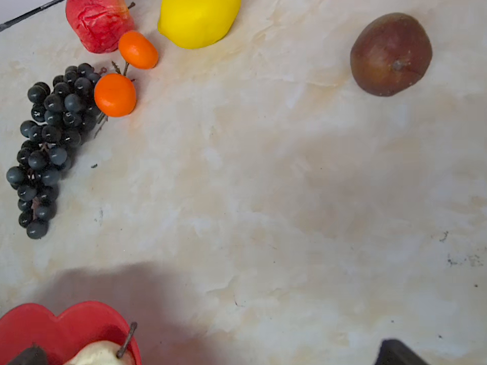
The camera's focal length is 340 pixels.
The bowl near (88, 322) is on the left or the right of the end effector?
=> Left
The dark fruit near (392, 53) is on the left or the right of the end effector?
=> Right
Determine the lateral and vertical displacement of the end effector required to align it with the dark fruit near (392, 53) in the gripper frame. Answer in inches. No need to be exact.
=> 5 inches to the right, 2 inches up
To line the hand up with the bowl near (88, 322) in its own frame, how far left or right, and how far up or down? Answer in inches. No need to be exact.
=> 4 inches to the left, 4 inches down
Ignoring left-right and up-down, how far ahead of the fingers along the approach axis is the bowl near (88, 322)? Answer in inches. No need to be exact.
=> 4 inches
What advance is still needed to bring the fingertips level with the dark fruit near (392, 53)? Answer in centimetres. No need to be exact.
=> 17 centimetres
